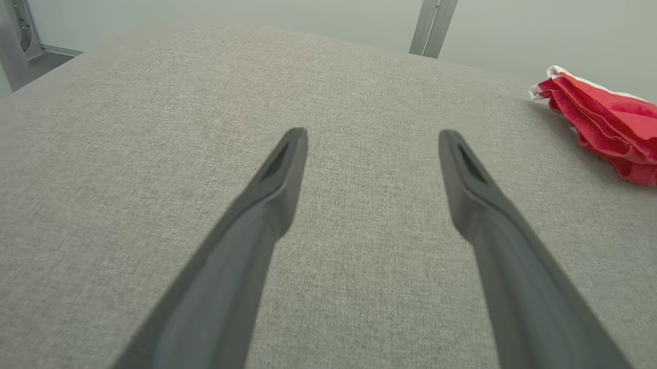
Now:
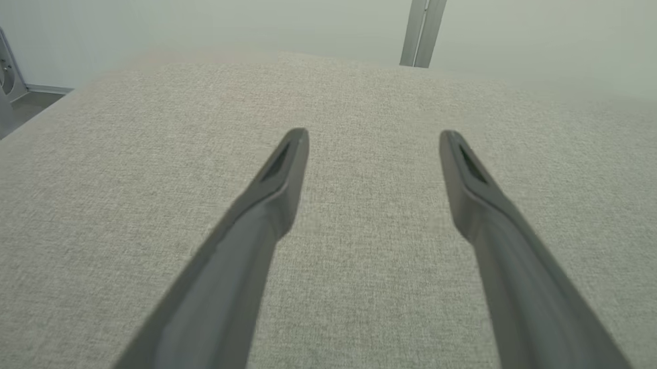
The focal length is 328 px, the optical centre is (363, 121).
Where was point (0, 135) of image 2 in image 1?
[13, 91]
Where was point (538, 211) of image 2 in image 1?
[525, 196]
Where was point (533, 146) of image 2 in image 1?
[529, 137]
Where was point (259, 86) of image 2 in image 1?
[269, 59]
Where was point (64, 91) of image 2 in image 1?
[75, 53]
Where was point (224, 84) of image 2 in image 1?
[236, 53]
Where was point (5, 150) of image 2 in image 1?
[24, 96]
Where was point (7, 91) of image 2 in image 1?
[24, 49]
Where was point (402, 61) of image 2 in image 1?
[411, 50]
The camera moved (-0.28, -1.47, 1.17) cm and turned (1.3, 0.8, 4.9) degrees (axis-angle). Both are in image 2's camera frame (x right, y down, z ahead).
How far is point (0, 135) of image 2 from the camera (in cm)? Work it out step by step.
Match in image 1: (13, 91)
Lens distortion: too large to triangulate
Depth ≈ 63.4 cm
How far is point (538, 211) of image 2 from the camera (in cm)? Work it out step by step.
Match in image 1: (525, 196)
Lens distortion: small
With the camera's turn undone = (525, 196) rotated by (-1.3, -0.8, -4.9) degrees = (526, 189)
Disparity in y = 189 − 211 = -22 px
Pixels from centre = 189 − 121 = 68 px
Depth = (focal length × move down − pixels from centre × move ahead) / disparity = (328 × (-1.47) − 68 × 1.17) / (-22) = (-482.16 − 79.56) / (-22) = -561.72 / (-22) = 25.5 cm
